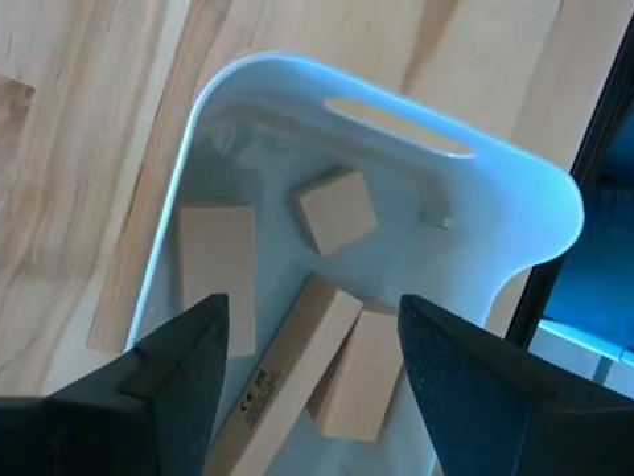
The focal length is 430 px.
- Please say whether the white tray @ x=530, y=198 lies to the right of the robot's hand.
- yes
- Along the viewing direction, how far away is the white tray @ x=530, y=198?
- It's roughly 15.3 centimetres from the lens.
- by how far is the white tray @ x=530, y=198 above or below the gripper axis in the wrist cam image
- Around 1.8 centimetres up, I think.
